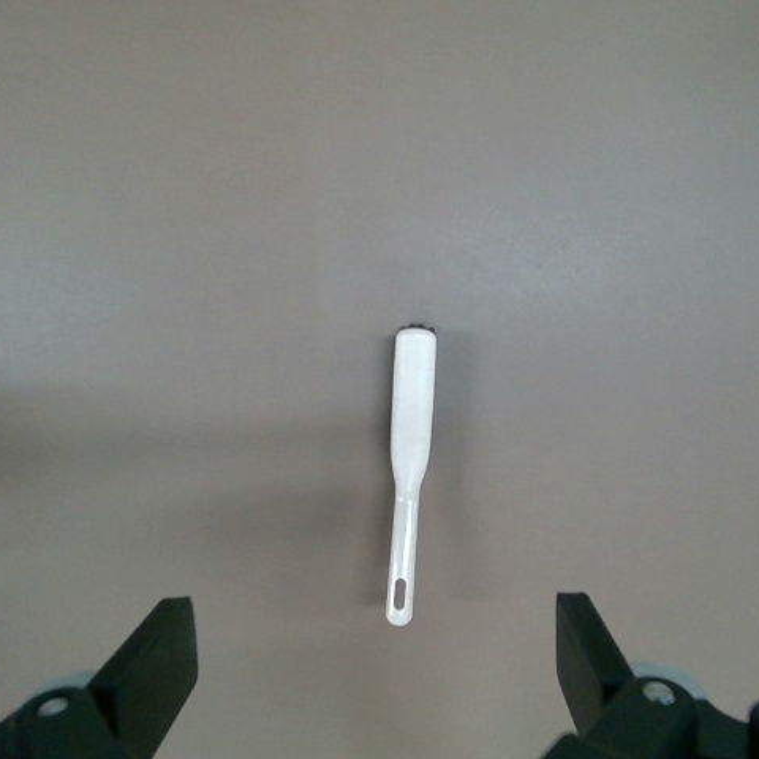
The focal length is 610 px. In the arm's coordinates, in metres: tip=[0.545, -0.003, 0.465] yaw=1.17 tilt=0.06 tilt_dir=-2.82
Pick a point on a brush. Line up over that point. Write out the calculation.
Brush: pixel (413, 413)
Spot straight below the gripper: (419, 413)
Offset right in the picture ≈ -0.006 m
Offset up in the picture ≈ 0.001 m
Picture right, in the arm's axes = (cos(yaw), sin(yaw)) = (cos(1.17), sin(1.17)) = (0.390, 0.921)
Picture up, in the arm's axes = (-sin(yaw), cos(yaw)) = (-0.921, 0.390)
Move = offset right × picture right + offset up × picture up = -0.006 × (0.390, 0.921) + 0.001 × (-0.921, 0.390) = (-0.003, -0.005) m
Target = tip + move = (0.545, -0.003) + (-0.003, -0.005) = (0.542, -0.008) m
Length of the move = √((-0.003)² + (-0.005)²) = 0.006 m
Lined up already (within 0.02 m)? 0.006 < 0.02, so yes
